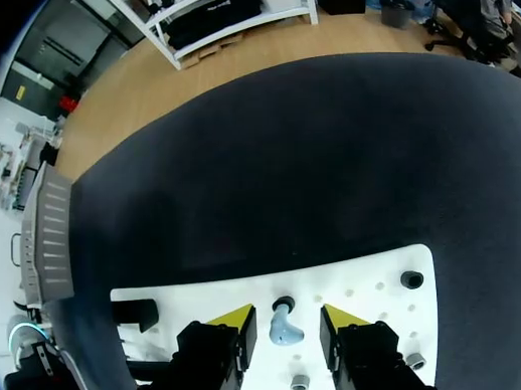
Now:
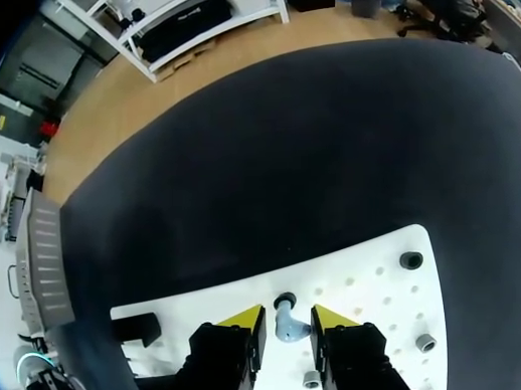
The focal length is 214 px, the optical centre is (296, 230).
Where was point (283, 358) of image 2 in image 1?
[273, 360]
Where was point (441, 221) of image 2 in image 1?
[446, 243]
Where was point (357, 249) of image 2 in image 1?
[361, 262]
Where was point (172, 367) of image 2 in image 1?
[165, 354]
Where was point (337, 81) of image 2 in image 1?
[360, 92]
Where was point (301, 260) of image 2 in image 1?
[304, 266]
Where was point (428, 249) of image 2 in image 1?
[430, 271]
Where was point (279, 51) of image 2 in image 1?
[306, 53]
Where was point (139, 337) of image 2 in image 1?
[136, 321]
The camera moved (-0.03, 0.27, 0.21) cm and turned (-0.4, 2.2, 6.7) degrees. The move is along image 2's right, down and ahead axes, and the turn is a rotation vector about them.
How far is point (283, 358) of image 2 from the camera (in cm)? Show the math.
Match in image 1: (273, 360)
Lens distortion: too large to triangulate
Depth by eye: about 12.7 cm
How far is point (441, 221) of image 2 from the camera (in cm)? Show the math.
Match in image 1: (446, 243)
Lens distortion: too large to triangulate
Depth by eye: about 12.7 cm
